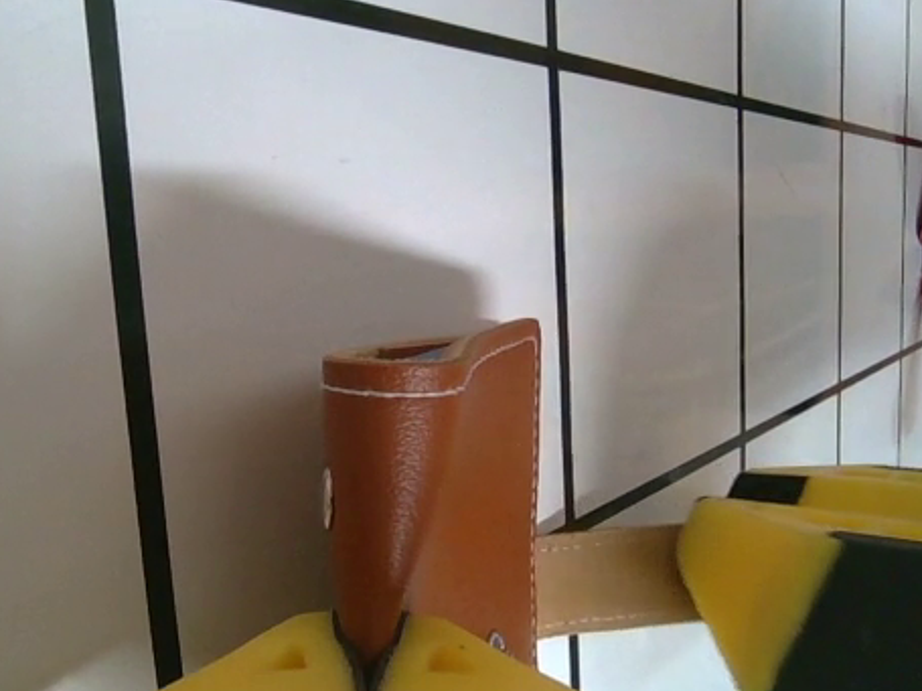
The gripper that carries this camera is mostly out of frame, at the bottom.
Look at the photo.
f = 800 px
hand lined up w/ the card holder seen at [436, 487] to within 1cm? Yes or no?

no

